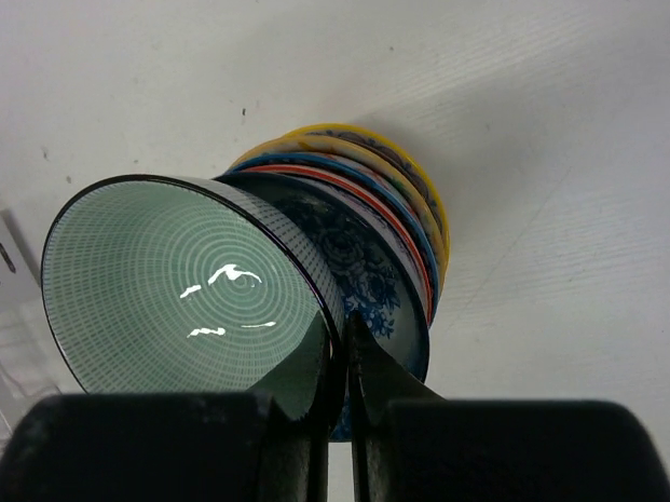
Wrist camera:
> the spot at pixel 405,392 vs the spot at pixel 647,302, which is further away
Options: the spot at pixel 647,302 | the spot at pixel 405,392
the spot at pixel 647,302
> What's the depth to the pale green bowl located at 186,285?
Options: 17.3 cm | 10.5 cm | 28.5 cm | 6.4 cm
17.3 cm
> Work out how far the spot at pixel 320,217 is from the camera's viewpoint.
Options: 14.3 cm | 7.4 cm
14.3 cm
